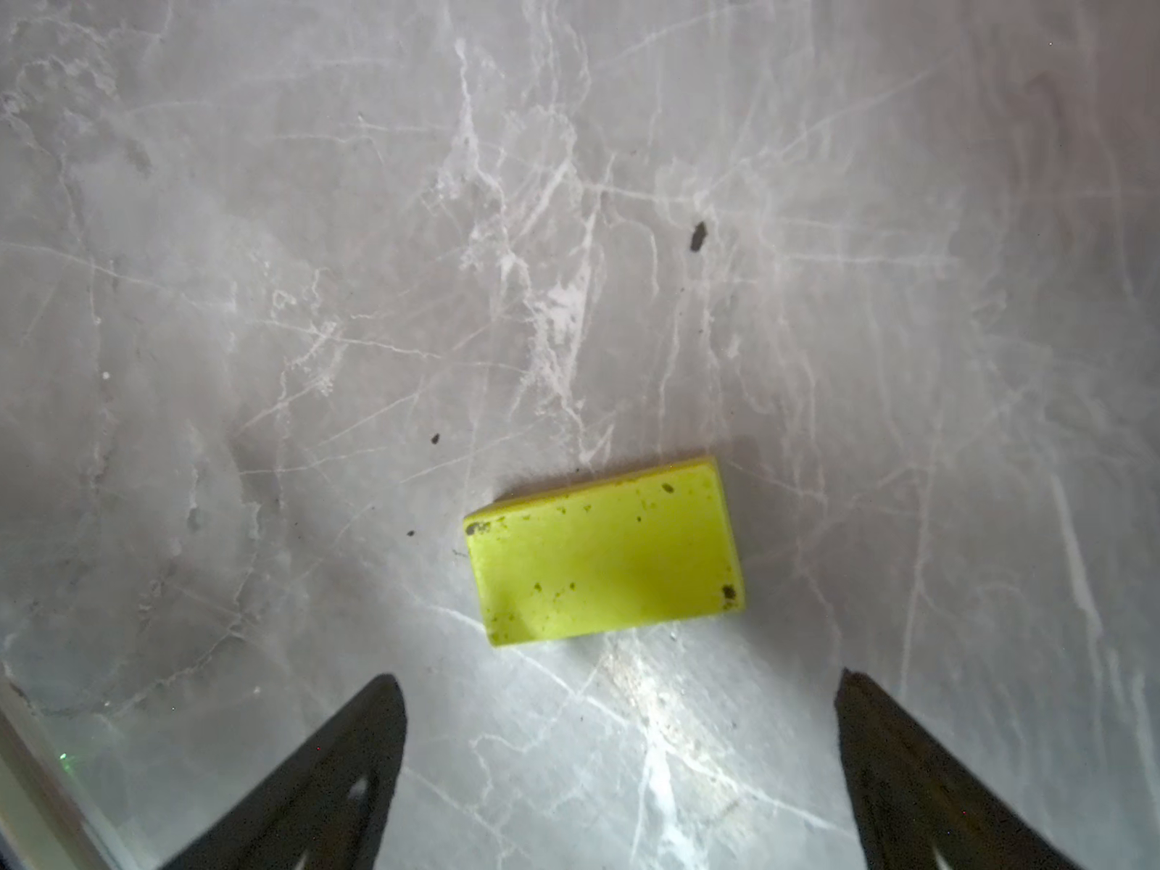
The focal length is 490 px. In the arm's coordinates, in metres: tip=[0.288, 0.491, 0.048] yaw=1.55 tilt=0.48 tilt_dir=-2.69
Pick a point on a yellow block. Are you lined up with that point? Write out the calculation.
Yellow block: at (613, 554)
Spot straight below the gripper: (642, 631)
Offset right in the image ~ -0.003 m
Offset up in the image ~ 0.023 m
Image right, in the arm's axes = (cos(yaw), sin(yaw)) = (cos(1.55), sin(1.55)) = (0.021, 1.000)
Image up, in the arm's axes = (-sin(yaw), cos(yaw)) = (-1.000, 0.021)
Move = offset right * image right + offset up * image up = -0.003 * (0.021, 1.000) + 0.023 * (-1.000, 0.021) = (-0.023, -0.003) m
Goal = tip + move = (0.288, 0.491) + (-0.023, -0.003) = (0.265, 0.488) m
Distance to move = sqrt((-0.023)**2 + (-0.003)**2) = 0.023 m
Lined up (within 0.02 m)? 0.023 >= 0.02, so no
